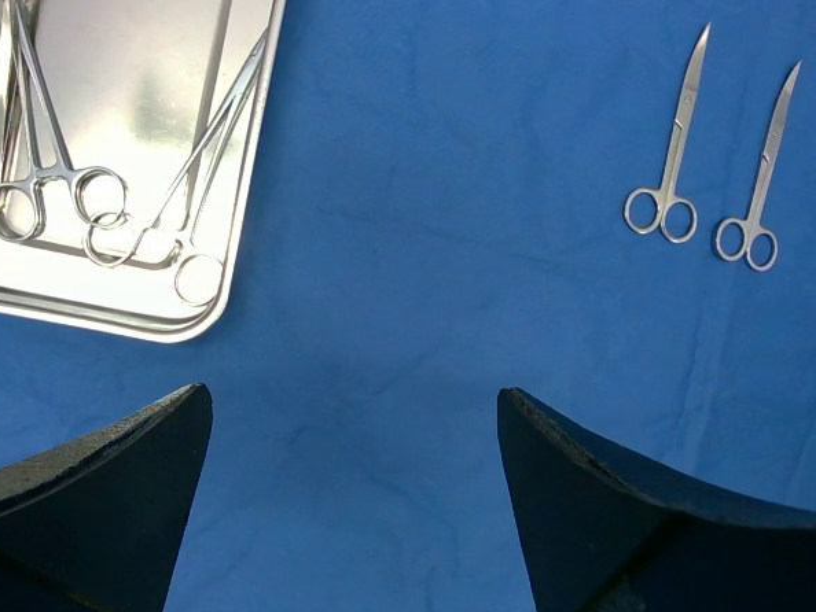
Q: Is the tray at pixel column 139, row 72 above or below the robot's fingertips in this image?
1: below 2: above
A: 2
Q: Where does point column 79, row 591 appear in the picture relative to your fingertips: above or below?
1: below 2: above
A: 1
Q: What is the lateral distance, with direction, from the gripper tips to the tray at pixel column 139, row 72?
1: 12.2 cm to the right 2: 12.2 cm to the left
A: 2
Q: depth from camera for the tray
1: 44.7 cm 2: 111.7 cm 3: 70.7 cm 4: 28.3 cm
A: 4
